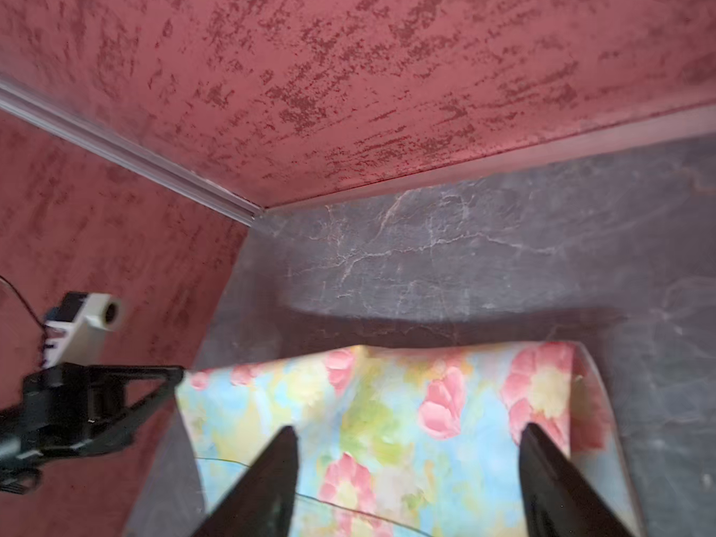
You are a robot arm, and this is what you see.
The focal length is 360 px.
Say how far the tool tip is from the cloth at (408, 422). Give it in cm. about 12.0 centimetres
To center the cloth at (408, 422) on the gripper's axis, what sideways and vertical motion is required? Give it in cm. right 0.1 centimetres / down 9.0 centimetres
